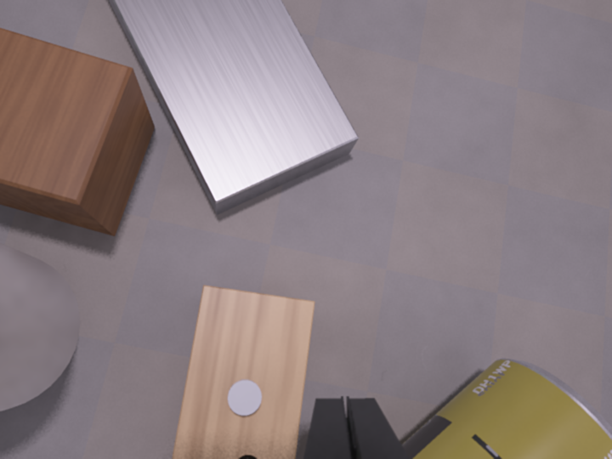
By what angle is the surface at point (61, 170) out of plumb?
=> 90 degrees
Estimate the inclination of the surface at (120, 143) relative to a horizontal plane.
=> 90 degrees
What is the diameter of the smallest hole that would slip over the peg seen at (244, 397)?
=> 1.3 centimetres
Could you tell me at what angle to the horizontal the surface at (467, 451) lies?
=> 49 degrees
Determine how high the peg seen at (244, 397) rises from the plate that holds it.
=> 0.7 centimetres
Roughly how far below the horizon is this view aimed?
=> 75 degrees
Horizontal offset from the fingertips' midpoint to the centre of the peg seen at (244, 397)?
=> 2.8 centimetres
